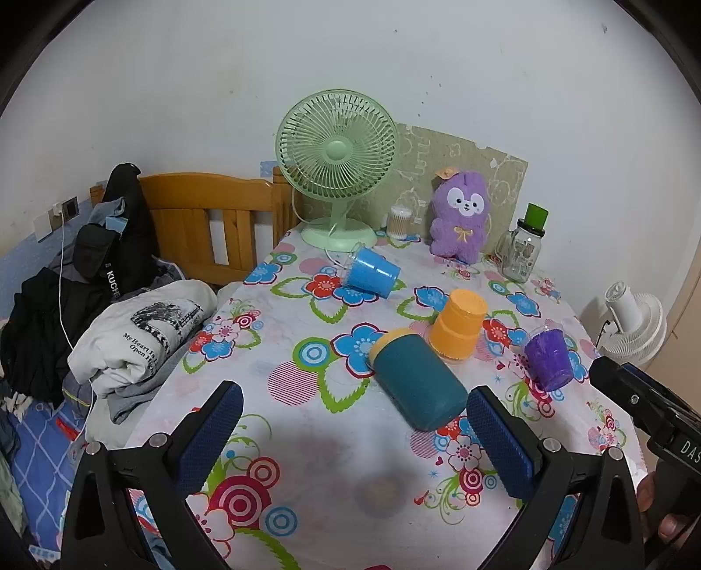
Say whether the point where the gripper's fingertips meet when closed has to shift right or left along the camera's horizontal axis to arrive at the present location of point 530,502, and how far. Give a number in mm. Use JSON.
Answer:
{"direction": "right", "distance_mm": 45}

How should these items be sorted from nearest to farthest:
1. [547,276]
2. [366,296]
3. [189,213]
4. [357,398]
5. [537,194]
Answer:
1. [357,398]
2. [366,296]
3. [537,194]
4. [547,276]
5. [189,213]

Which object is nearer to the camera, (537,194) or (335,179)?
(335,179)

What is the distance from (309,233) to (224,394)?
0.536m

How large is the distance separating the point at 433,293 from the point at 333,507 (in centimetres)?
38.1

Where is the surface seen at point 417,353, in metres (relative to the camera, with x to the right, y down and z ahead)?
(0.068, 0.050, 0.270)

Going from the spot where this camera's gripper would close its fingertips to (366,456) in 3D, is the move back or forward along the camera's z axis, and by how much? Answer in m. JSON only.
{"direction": "forward", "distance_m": 0.096}

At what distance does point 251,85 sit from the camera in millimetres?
489

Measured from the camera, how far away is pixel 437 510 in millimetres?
182

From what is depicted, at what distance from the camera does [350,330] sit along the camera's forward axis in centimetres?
36.9

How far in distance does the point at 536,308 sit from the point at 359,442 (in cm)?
47.1

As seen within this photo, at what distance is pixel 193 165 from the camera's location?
2.063 feet

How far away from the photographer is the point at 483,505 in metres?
0.182

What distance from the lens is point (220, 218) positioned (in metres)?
0.719

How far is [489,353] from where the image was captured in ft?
1.174

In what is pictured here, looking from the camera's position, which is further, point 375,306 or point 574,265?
point 574,265

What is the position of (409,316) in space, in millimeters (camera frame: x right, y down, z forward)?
(90, 18, 408)

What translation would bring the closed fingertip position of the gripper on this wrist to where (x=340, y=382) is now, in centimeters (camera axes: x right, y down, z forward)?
(-1.3, 5.3, 16.6)

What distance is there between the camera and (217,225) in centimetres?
73.4

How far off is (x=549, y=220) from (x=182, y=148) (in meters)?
1.103

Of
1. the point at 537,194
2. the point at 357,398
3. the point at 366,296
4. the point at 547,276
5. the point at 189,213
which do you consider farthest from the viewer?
the point at 189,213

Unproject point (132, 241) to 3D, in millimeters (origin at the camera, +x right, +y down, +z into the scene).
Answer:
(-669, -194, 601)

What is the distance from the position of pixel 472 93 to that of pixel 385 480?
2.456ft

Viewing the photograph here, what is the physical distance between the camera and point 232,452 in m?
0.208

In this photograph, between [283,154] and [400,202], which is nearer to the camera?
[283,154]

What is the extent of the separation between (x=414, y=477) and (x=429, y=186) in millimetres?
625

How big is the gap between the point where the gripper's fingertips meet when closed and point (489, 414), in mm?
69
